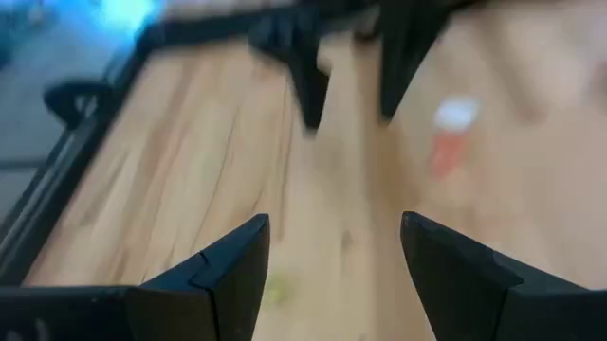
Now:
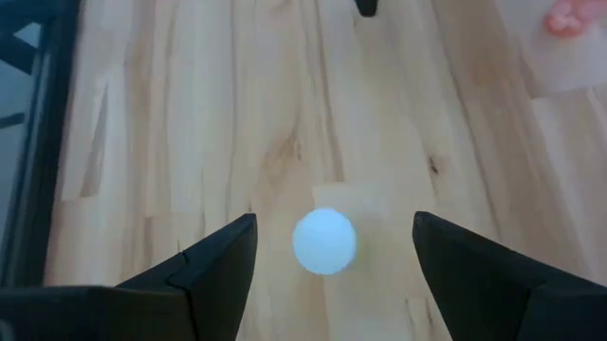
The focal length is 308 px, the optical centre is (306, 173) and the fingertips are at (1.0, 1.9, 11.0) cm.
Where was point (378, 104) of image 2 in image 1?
[317, 195]
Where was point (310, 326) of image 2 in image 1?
out of view
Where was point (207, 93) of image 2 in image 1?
[202, 166]
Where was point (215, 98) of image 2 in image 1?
[206, 171]
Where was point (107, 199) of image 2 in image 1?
[100, 230]
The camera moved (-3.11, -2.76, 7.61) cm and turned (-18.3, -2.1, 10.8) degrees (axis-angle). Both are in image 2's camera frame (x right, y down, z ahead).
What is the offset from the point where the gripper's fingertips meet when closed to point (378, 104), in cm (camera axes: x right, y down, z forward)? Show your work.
In image 1: (317, 195)
Lens distortion: small
Corrected for the turn = (317, 195) rotated by (18.3, 2.1, -10.8) degrees = (323, 92)
Shift in x = 323 - 378 = -55 px
Pixels from centre = 323 - 306 = 17 px
Depth = (focal length * move right - pixels from centre * move ahead) / shift = (308 * (-3.11) - 17 * 7.61) / (-55) = (-957.88 - 129.37) / (-55) = -1087.25 / (-55) = 19.8 cm
Right of the camera = (x - centre x) * depth / focal length = (378 - 306) * 19.8 / 308 = 4.6 cm
Down from the camera = (y - centre y) * depth / focal length = (104 - 173) * 19.8 / 308 = -4.4 cm
From the fingertips = (right, down, depth) - fingertips = (4.6, -4.4, 19.8) - (1.0, 1.9, 11.0) = (3.6, -6.3, 8.8) cm
Would the fingertips close on that exact spot? no
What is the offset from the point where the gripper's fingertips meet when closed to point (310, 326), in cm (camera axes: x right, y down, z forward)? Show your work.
In image 1: out of view, so can't triangulate
Depth by eye ~ 17.6 cm
Right of the camera = (x - centre x) * depth / focal length = (310 - 306) * 17.6 / 308 = 0.2 cm
Down from the camera = (y - centre y) * depth / focal length = (326 - 173) * 17.6 / 308 = 8.7 cm
From the fingertips = (right, down, depth) - fingertips = (0.2, 8.7, 17.6) - (1.0, 1.9, 11.0) = (-0.8, 6.8, 6.6) cm
Would the fingertips close on that exact spot? no
